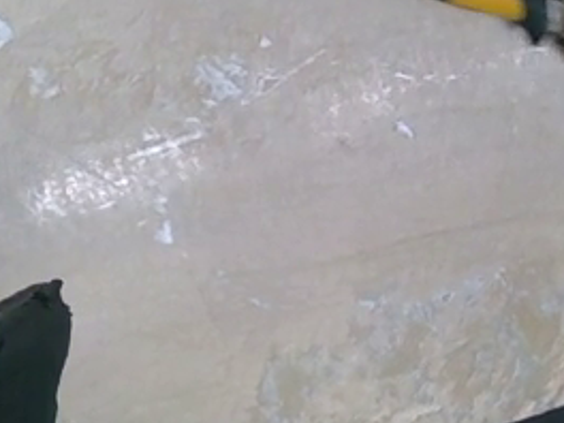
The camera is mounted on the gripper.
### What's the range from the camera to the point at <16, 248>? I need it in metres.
0.316

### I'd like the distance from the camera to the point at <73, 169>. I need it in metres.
0.307

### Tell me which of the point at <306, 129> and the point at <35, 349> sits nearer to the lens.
point at <35, 349>

